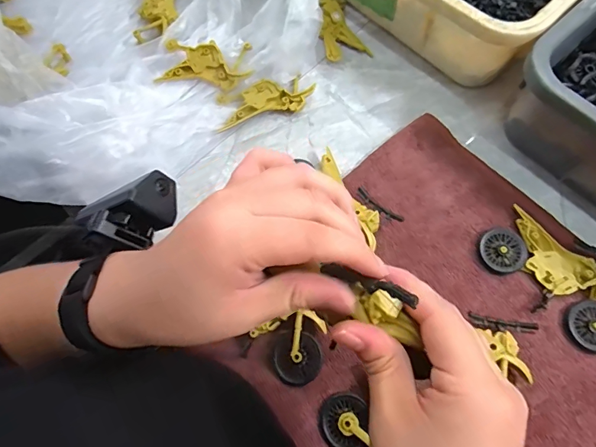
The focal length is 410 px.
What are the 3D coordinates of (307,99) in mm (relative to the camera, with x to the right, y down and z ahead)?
(10, -130, 416)

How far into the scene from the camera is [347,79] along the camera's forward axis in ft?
1.395

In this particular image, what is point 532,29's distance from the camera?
12.59 inches

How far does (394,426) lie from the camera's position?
18.6 centimetres

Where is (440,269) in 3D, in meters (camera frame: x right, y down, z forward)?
(0.121, 0.038, 0.355)

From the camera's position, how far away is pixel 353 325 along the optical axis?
0.195m

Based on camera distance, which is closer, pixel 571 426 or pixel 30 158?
pixel 571 426

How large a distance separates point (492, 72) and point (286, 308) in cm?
33.0

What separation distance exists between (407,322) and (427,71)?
0.314 metres

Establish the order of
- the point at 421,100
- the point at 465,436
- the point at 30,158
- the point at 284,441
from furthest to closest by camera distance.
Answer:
the point at 421,100 > the point at 30,158 > the point at 284,441 > the point at 465,436

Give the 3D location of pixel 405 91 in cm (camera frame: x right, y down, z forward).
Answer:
(11.3, -13.8, 41.7)

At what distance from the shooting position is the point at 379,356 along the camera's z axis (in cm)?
19.4

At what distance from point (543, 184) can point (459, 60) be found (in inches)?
5.56

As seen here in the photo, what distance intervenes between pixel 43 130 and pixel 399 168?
1.082 ft

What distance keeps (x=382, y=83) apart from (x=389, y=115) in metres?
0.042

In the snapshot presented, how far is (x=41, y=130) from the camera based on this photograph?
0.370 metres

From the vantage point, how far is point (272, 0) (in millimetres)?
395

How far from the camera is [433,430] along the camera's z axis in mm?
176

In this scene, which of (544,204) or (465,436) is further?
(544,204)

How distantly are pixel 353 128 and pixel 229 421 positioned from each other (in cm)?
27.5

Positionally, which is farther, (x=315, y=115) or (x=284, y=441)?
(x=315, y=115)

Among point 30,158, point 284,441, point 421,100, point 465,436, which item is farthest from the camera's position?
point 421,100

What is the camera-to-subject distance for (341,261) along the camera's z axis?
0.185 metres
